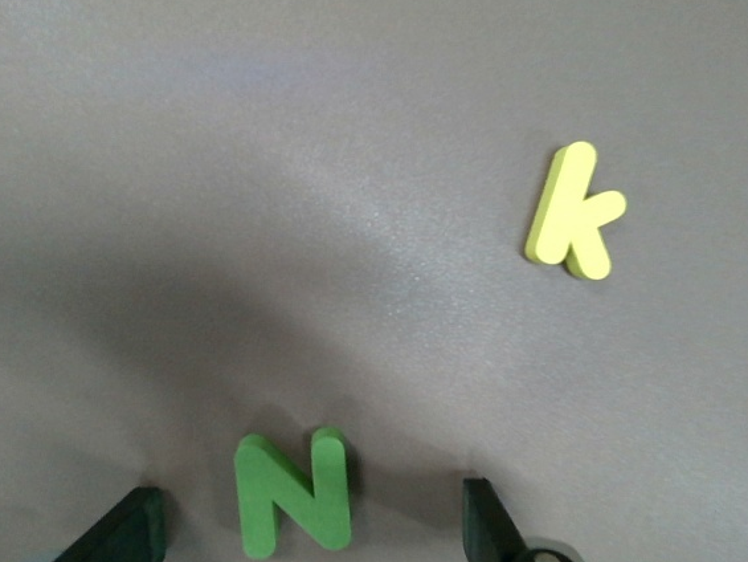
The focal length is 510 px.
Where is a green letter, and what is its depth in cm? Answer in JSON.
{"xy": [272, 485], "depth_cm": 13.4}
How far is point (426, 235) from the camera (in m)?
0.14
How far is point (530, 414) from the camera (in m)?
0.15
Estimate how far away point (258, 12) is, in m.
0.13
